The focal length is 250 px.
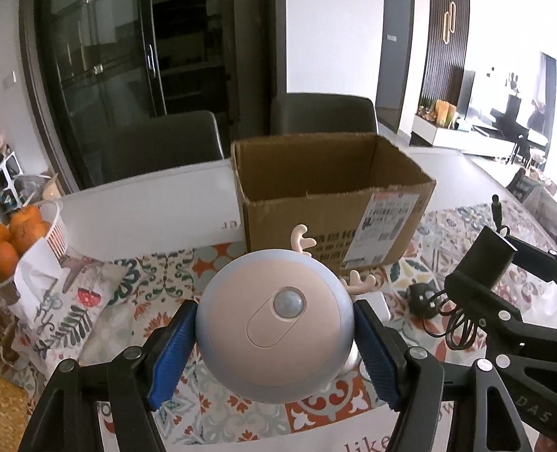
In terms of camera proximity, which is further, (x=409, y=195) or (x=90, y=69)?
(x=90, y=69)

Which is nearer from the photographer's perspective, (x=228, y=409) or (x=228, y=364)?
(x=228, y=364)

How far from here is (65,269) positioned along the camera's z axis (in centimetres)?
26.4

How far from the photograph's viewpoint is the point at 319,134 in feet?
1.160

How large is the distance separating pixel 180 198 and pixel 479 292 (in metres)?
0.519

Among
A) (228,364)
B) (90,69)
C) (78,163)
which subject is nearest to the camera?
(228,364)

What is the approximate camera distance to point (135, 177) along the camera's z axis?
0.581m

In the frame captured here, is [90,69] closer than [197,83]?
Yes

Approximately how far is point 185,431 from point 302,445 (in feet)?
0.419

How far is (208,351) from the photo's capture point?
0.091 metres

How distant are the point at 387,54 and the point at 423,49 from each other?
1.175m

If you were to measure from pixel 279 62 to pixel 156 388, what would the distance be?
145.2cm

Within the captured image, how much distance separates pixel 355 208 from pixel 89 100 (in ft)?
5.447

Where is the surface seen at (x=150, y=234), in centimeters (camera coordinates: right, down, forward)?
(-23.5, 1.3, 41.9)

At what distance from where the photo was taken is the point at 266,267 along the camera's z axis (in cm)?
10.3

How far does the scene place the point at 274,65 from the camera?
119.0 cm

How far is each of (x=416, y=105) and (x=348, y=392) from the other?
118.14 inches

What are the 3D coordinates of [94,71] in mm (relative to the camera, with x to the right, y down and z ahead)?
(-1068, -936, 963)

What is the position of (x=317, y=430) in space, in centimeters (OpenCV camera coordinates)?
(4.3, 21.4, 19.8)

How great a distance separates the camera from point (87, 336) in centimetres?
24.3

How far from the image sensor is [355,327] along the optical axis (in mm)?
100

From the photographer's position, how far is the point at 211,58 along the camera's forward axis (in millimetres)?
2382

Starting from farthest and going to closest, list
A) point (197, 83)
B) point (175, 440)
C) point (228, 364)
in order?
point (197, 83), point (175, 440), point (228, 364)
